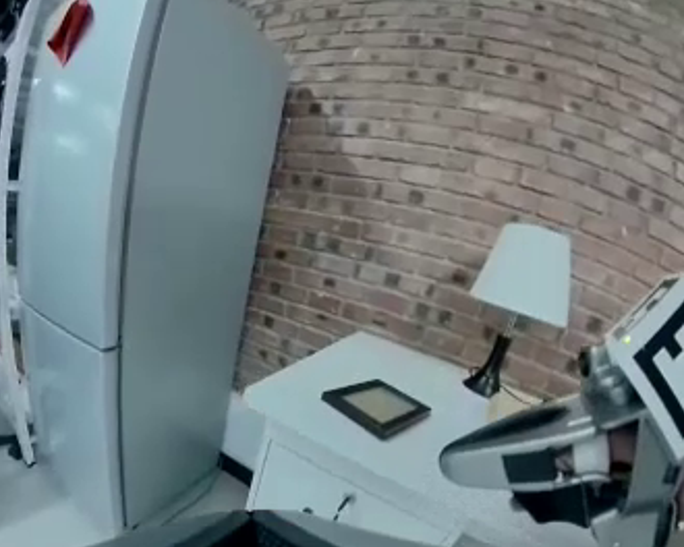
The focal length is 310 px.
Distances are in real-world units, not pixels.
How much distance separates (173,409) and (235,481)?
20.25 inches

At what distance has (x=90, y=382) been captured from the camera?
494 millimetres

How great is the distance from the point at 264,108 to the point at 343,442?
2.791 feet

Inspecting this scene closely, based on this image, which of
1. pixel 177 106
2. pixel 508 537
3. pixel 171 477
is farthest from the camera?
pixel 171 477

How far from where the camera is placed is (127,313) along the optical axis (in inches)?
20.96

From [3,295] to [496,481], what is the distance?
111.8cm

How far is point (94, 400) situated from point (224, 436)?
0.653m

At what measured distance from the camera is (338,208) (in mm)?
961

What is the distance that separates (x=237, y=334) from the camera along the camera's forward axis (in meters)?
0.968

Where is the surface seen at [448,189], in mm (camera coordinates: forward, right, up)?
(877, 285, 224)

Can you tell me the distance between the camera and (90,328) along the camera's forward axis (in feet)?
1.591

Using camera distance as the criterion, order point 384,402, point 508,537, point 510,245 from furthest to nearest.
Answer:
point 510,245 → point 384,402 → point 508,537

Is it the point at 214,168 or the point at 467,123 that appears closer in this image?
the point at 214,168

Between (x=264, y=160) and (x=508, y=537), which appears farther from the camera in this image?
(x=264, y=160)

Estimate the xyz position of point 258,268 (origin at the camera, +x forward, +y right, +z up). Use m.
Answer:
(1.037, -0.275, 0.023)

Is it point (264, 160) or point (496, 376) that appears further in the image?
point (264, 160)

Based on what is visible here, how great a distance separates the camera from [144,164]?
1.692 ft

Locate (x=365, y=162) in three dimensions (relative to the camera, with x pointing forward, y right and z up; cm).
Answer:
(93.7, 7.5, 31.7)

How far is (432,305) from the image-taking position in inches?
35.16

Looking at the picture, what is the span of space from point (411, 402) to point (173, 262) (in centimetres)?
56.4

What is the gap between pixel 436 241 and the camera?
889mm

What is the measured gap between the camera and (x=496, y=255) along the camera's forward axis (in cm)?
68.4

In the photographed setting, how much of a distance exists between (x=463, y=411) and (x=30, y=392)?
121.5 centimetres
